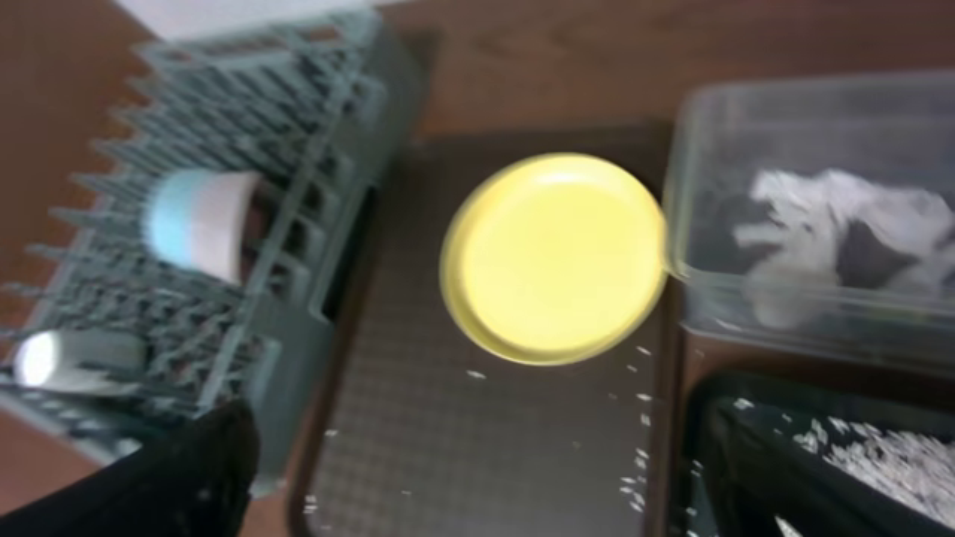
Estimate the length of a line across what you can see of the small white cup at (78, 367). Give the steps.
Real size ≈ 6.3 cm
Endpoints: (78, 392), (80, 331)
Size in pixels = sqrt((80 - 78)^2 + (392 - 331)^2) = 61 px
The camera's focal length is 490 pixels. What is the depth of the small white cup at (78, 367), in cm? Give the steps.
Depth = focal length * real size / size in pixels = 490 * 6.3 / 61 = 50.6 cm
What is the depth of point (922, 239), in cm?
29.9
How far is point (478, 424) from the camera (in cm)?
38.0
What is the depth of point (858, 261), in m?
0.31
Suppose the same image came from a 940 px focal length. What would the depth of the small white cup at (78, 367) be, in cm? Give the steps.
Depth = focal length * real size / size in pixels = 940 * 6.3 / 61 = 97.1 cm
